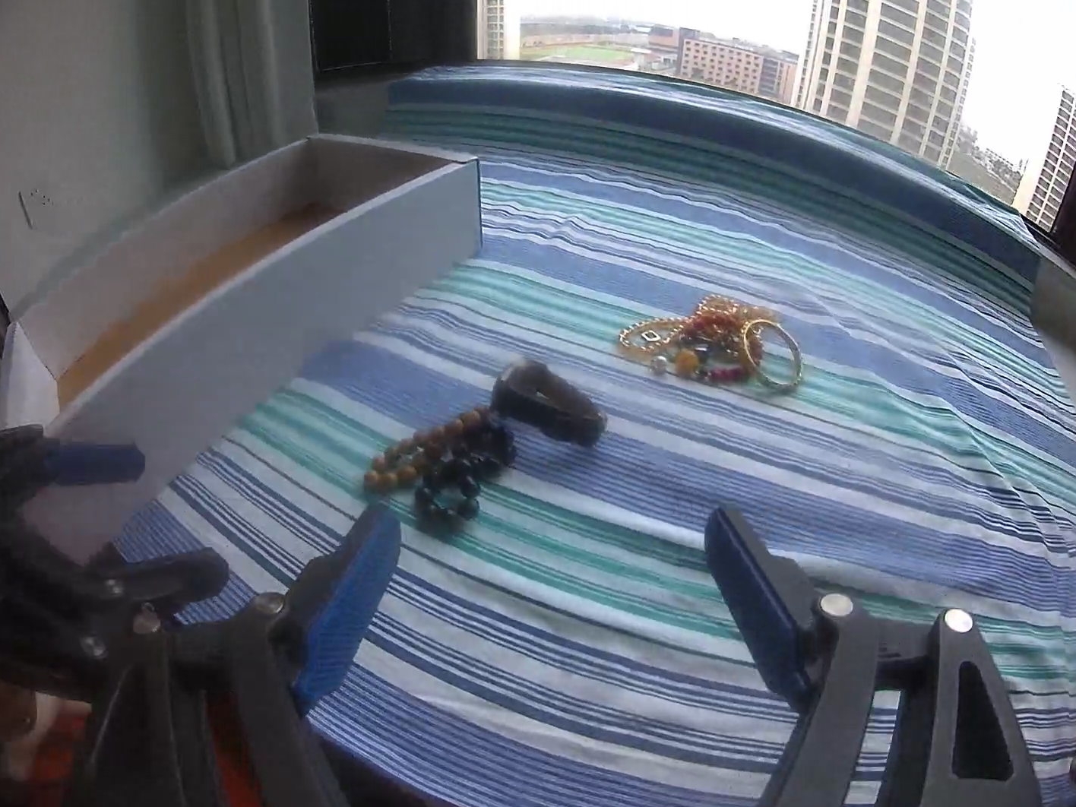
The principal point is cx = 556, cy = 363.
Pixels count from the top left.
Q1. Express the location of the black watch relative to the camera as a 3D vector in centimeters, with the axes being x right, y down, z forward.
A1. -1.5, 1.1, 28.1

